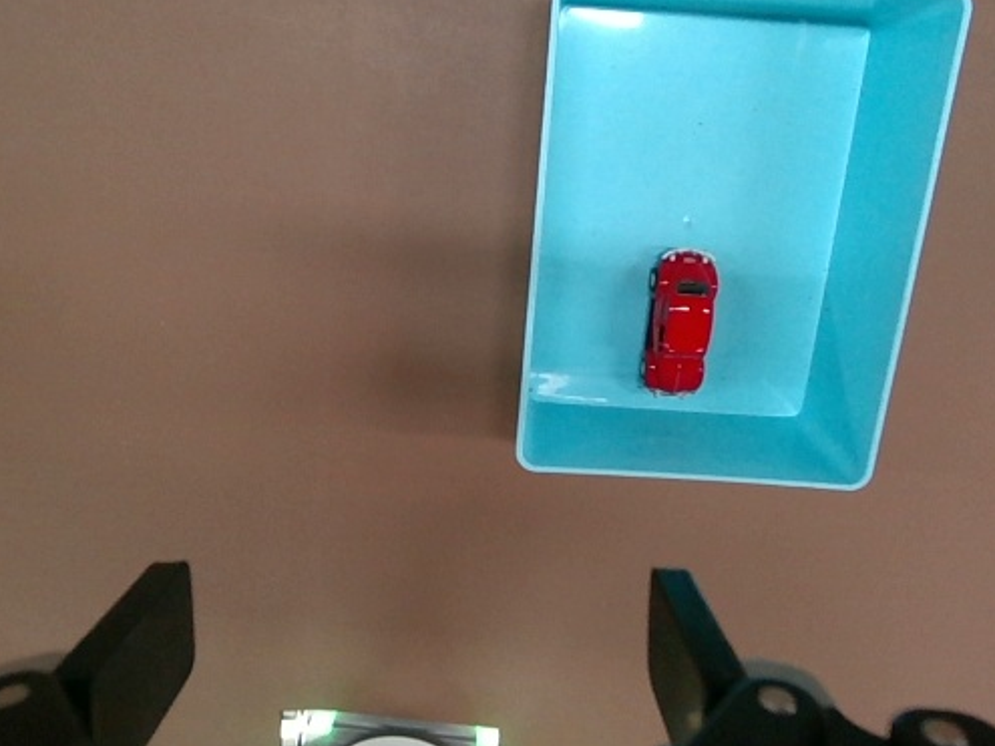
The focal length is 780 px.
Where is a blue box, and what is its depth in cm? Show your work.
Position in the image: (907, 222)
Endpoints: (536, 211), (920, 242)
Size in the image = √((920 − 536)² + (242 − 211)²) = 385 px
Physical size ≈ 25.6 cm
Depth = focal length × physical size / size in the image = 780 × 25.6 / 385 = 51.9 cm
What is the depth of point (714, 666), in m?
0.115
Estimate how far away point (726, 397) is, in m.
0.615
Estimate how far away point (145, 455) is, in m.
0.640
